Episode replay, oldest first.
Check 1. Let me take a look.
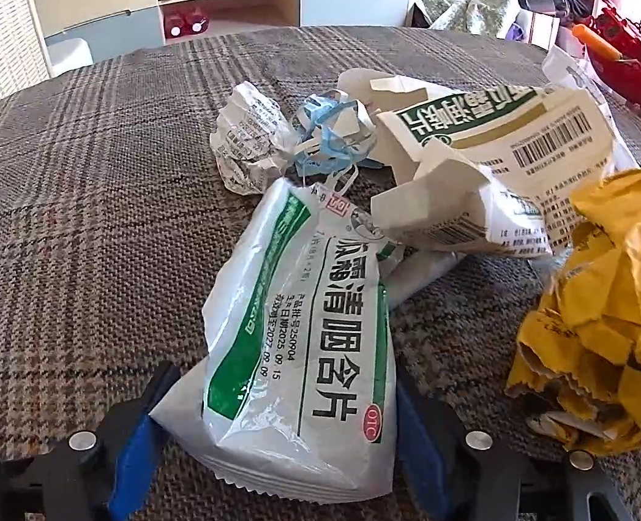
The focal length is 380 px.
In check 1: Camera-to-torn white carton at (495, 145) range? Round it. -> Approx. 13 centimetres
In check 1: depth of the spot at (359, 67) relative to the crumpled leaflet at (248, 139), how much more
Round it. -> Approx. 13 centimetres
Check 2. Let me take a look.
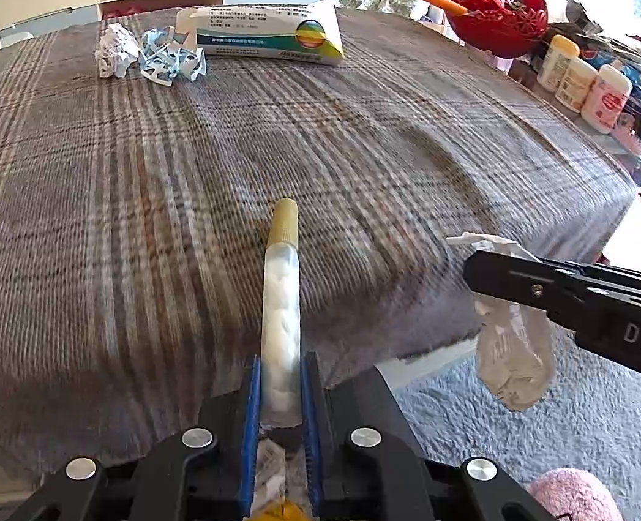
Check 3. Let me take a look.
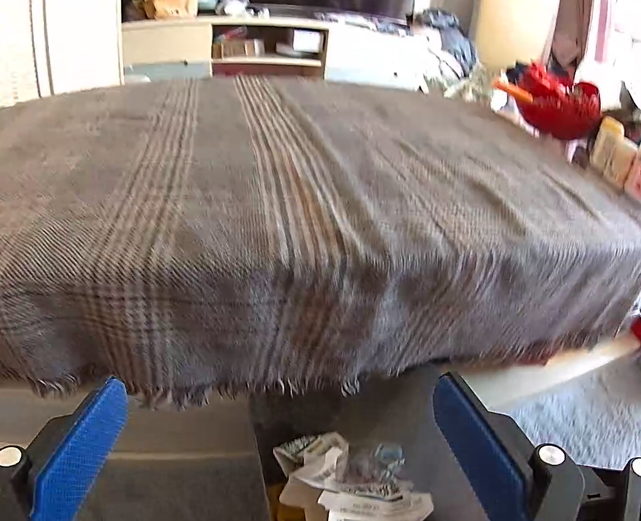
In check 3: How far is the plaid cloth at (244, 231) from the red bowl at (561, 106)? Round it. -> Approx. 69 centimetres
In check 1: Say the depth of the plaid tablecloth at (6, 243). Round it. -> Approx. 15 centimetres
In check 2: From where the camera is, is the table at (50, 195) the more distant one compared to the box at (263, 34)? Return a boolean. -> False
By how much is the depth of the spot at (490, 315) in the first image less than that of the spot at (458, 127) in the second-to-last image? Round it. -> 14 centimetres
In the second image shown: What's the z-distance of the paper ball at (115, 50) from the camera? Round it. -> Approx. 24 centimetres
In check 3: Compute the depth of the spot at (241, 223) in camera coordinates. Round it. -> Approx. 25 centimetres
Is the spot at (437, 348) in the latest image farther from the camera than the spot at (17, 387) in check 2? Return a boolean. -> True
